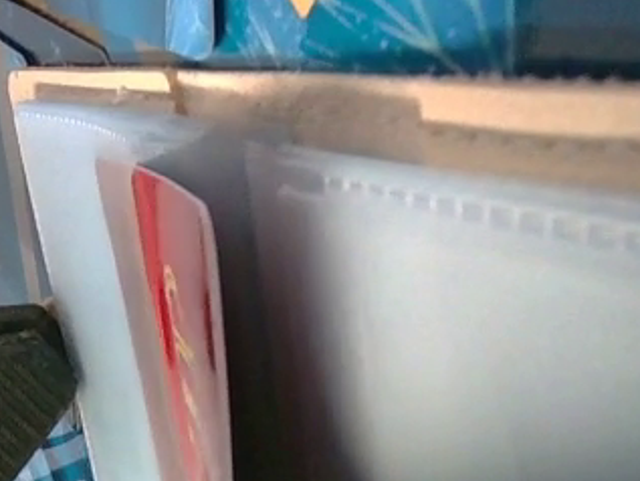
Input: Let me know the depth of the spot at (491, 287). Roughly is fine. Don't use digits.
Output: five centimetres
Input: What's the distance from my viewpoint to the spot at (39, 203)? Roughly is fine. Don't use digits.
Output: thirteen centimetres
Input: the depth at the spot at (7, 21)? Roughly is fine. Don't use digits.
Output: fourteen centimetres
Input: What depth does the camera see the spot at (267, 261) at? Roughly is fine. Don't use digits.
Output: eight centimetres
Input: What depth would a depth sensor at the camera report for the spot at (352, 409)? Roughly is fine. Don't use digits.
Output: seven centimetres
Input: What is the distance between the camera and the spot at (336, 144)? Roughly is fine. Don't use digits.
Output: seven centimetres
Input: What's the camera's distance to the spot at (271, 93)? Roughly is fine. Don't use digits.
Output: eight centimetres
